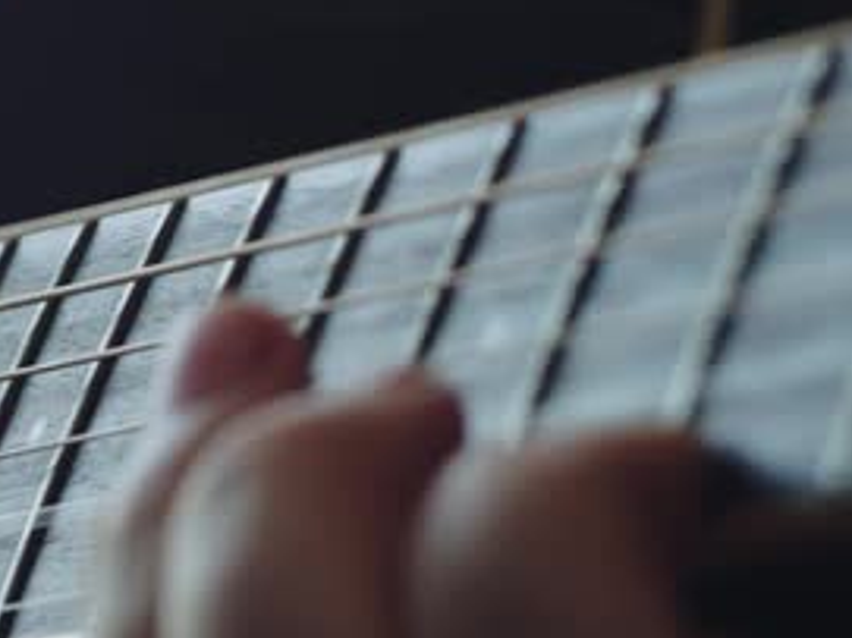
Q1. What's the depth of the spot at pixel column 551, row 146 in this frame, in millimetres? Just the number.
A1. 352

Q2. So how far away from us is the spot at pixel column 479, row 407 in this picture, in millimetres? Just the number.
A2. 337

Q3. depth from camera for the metal fret at column 746, row 237
Use millimetres. Just the number.
A3. 326

Q4. In this photo, does the spot at pixel column 202, row 268 lie less than 760 mm from the point the shot was taken from? Answer yes or no.
A4. Yes.

Q5. Are the camera and the spot at pixel column 143, row 331 separated by more than 700 mm? Answer yes or no.
A5. No.

Q6. Determine the distance from the metal fret at column 746, row 237 to the spot at pixel column 479, row 407. Use millimetres. Just the number.
A6. 29

Q7. Distance between the spot at pixel column 202, row 268 and the spot at pixel column 551, row 146 please
Use millimetres. Just the number.
A7. 48

